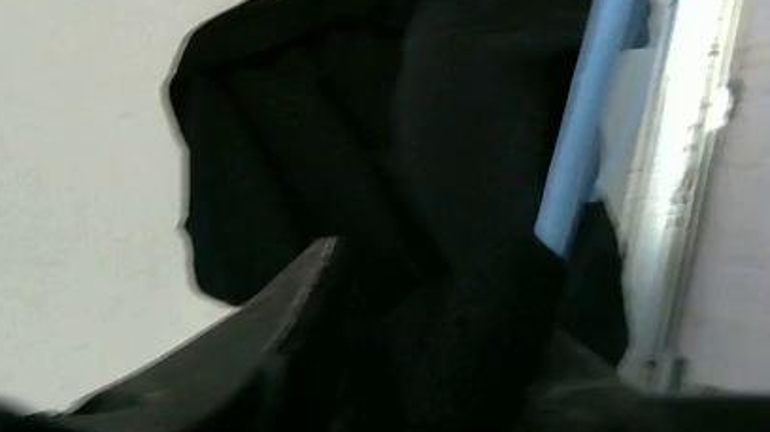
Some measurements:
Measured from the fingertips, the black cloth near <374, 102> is 32 centimeters away.
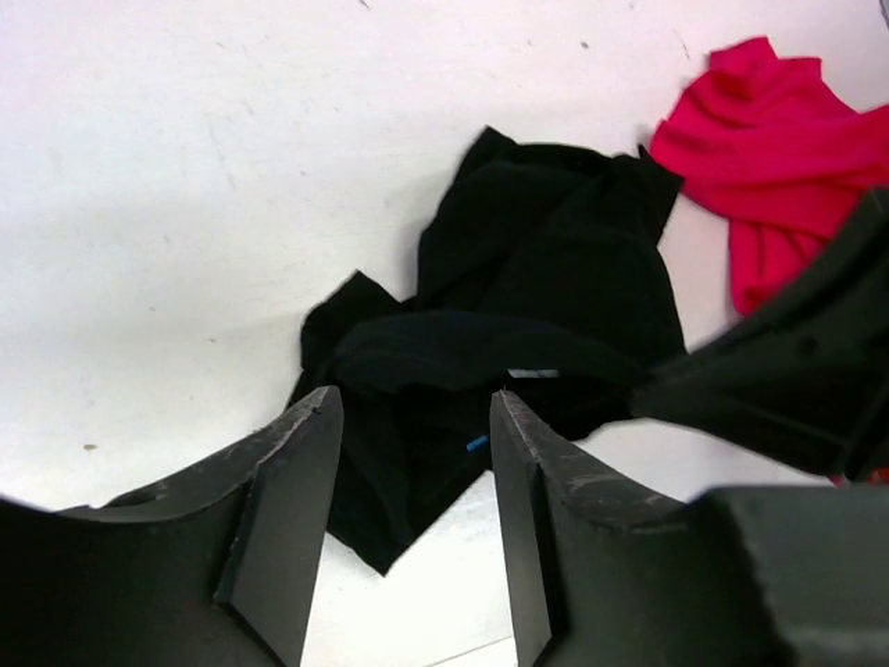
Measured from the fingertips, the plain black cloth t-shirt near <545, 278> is 24 centimeters away.
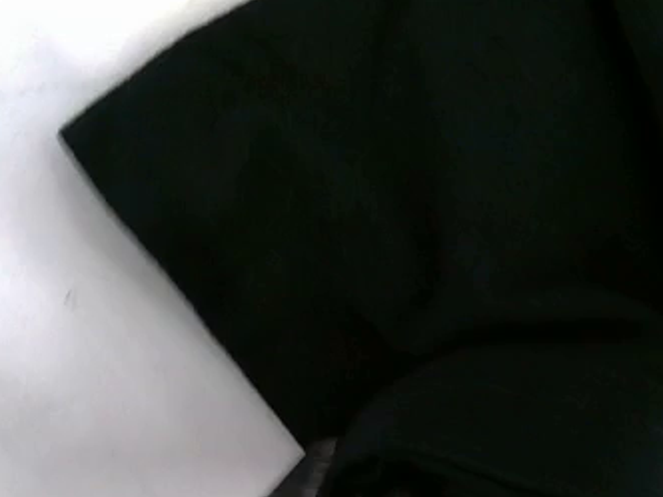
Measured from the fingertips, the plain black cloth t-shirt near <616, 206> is 7 centimeters away.
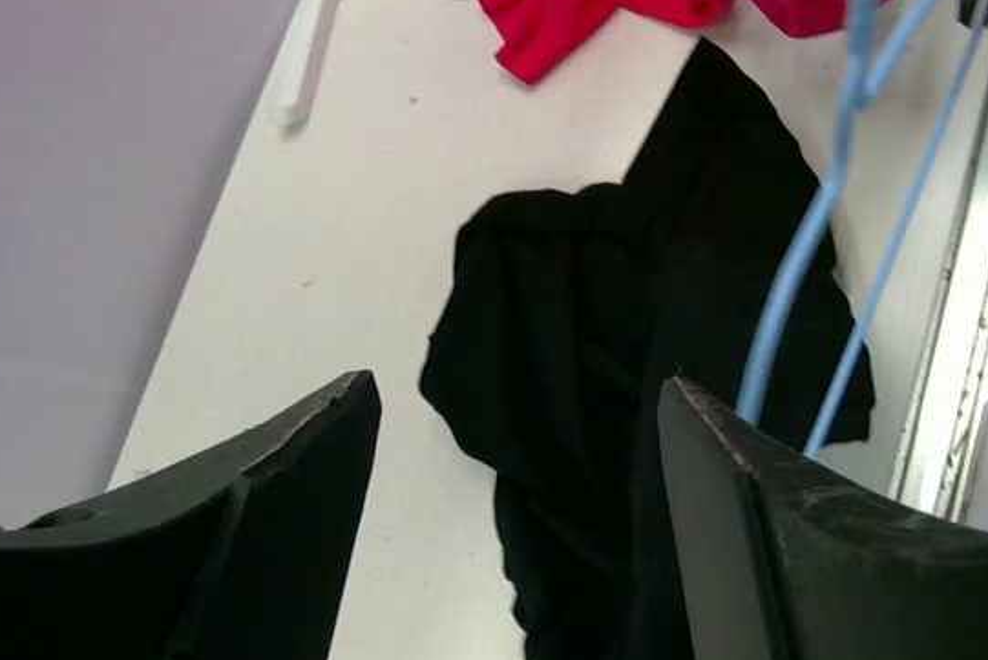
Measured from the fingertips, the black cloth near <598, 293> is 39 centimeters away.
